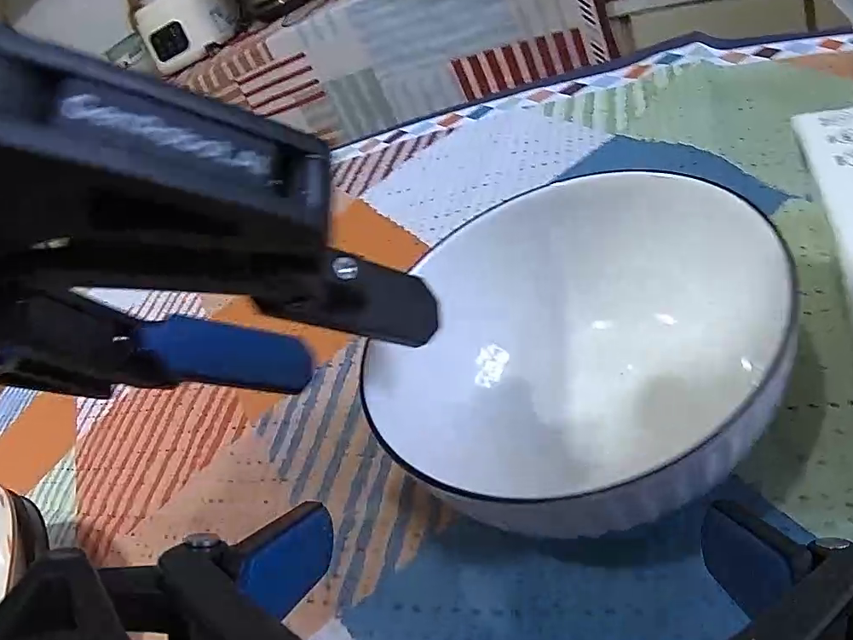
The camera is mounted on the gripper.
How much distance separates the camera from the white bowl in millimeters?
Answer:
about 190 millimetres
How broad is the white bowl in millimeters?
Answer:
about 106 millimetres
